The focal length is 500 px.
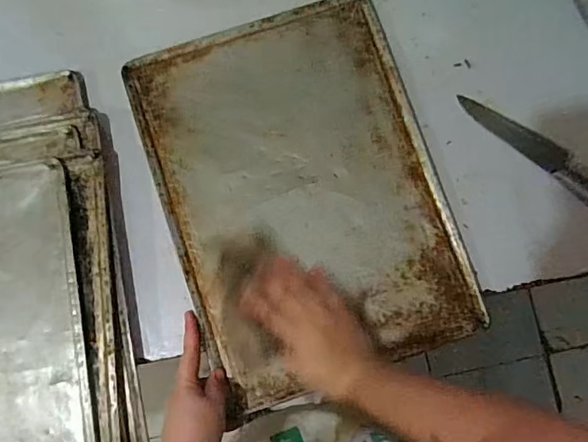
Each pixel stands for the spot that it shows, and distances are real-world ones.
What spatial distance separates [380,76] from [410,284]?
0.859ft

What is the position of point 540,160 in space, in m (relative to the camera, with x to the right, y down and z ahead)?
(0.300, -0.073, 0.612)

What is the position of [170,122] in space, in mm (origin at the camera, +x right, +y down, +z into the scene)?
(-154, -122, 634)

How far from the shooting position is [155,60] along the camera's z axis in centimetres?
64.3

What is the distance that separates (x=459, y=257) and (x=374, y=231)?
107 millimetres

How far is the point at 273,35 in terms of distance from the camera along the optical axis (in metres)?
0.643

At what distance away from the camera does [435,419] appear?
448 mm

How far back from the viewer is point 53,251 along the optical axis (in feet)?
1.928

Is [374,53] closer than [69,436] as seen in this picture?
No

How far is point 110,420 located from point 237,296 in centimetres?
19.5

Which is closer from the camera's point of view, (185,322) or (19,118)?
(185,322)

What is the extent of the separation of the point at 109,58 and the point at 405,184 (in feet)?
1.356

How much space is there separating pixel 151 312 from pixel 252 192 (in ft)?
0.622

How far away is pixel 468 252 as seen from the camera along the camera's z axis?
1.999ft

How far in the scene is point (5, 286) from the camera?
588mm

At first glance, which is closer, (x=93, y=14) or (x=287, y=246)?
(x=287, y=246)

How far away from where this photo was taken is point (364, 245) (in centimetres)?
61.0

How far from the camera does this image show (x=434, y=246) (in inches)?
23.88

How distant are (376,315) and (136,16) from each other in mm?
489

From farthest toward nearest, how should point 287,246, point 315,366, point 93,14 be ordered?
1. point 93,14
2. point 287,246
3. point 315,366

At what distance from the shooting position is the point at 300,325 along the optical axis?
21.98 inches

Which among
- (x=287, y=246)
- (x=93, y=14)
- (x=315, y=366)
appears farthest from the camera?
(x=93, y=14)

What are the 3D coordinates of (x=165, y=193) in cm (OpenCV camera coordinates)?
(-15.7, -3.3, 62.0)
